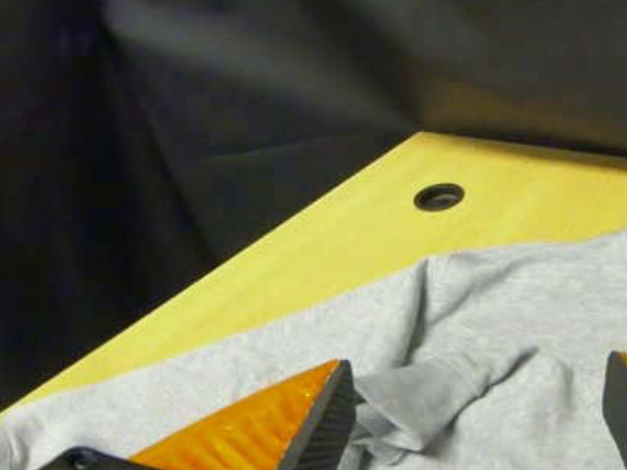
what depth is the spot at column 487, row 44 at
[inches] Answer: 17.8
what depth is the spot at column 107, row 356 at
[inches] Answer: 20.2
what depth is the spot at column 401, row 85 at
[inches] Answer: 22.1
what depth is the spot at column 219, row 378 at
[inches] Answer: 15.6
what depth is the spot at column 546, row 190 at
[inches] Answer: 18.6
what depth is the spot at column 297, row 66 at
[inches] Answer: 22.4
